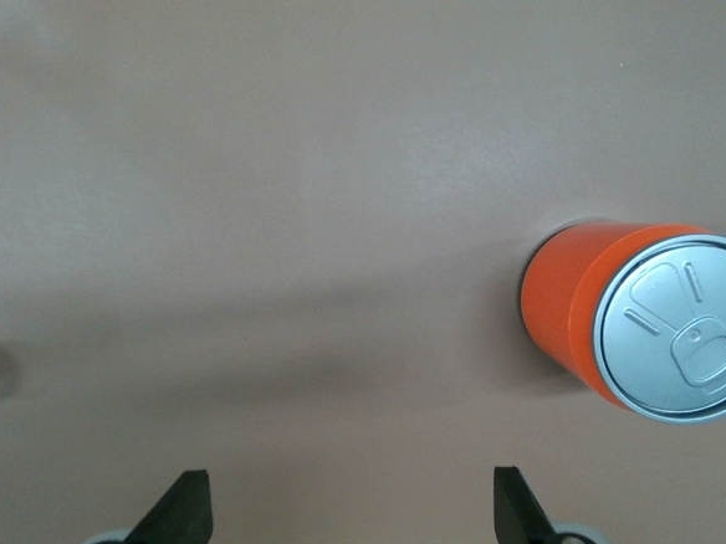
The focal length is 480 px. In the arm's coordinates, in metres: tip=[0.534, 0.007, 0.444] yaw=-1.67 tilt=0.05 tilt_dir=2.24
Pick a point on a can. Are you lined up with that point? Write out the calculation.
Can: at (659, 313)
Where the gripper would land: (386, 293)
Error right in the picture ≈ 0.238 m
Error up in the picture ≈ 0.009 m (measured in the arm's xy plane; from this camera angle, the point appears below the landing spot)
Picture right, in the arm's axes = (cos(yaw), sin(yaw)) = (cos(-1.67), sin(-1.67)) = (-0.099, -0.995)
Picture up, in the arm's axes = (-sin(yaw), cos(yaw)) = (0.995, -0.099)
Move = error right × picture right + error up × picture up = 0.238 × (-0.099, -0.995) + 0.009 × (0.995, -0.099) = (-0.015, -0.238) m
Target = tip + move = (0.534, 0.007) + (-0.015, -0.238) = (0.519, -0.231) m
Length of the move = √((-0.015)² + (-0.238)²) = 0.238 m
Lined up (within 0.02 m)? 0.238 ≥ 0.02, so no
